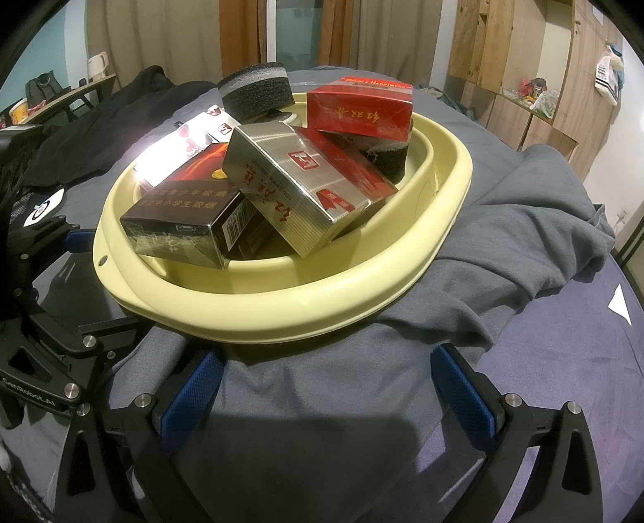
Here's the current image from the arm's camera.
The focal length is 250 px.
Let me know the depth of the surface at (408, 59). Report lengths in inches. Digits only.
53.5
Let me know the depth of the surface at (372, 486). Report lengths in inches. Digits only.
2.7
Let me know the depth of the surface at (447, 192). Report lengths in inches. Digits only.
4.6
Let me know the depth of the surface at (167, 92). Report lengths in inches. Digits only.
15.3
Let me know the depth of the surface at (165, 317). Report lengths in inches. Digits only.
3.4
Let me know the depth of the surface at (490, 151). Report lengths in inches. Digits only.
9.5
